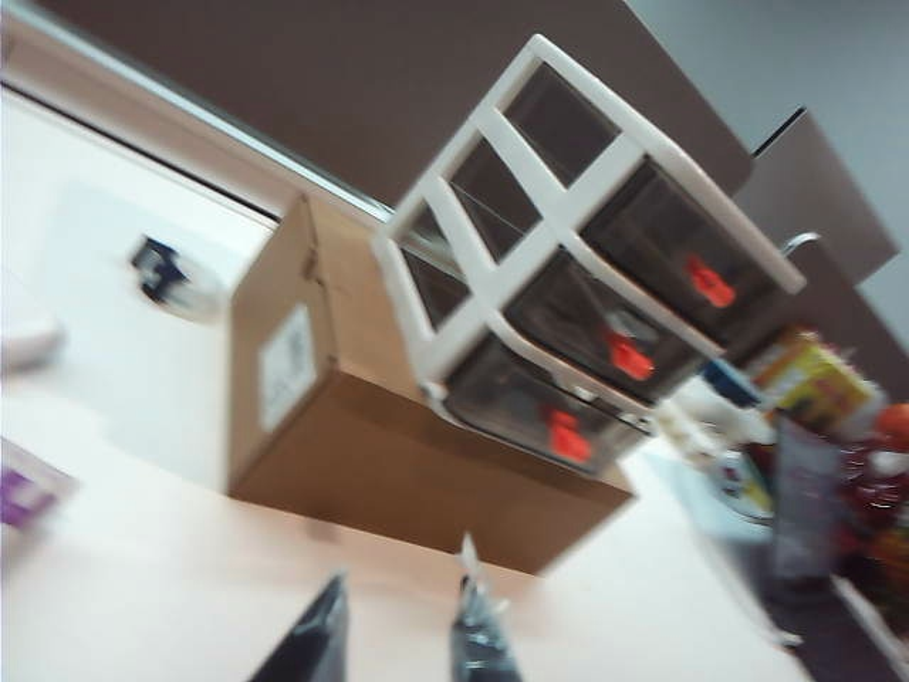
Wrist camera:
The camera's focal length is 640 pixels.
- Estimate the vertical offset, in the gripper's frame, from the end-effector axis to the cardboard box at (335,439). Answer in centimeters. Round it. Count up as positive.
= -11
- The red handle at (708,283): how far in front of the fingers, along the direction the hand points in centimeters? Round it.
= 23
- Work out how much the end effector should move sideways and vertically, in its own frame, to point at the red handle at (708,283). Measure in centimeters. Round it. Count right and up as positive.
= 12, -5
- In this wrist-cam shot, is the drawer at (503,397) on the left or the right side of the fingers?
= right
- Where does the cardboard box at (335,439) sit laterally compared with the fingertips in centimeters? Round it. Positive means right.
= -5
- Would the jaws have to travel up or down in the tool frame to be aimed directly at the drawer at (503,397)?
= down
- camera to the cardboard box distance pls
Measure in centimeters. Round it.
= 30
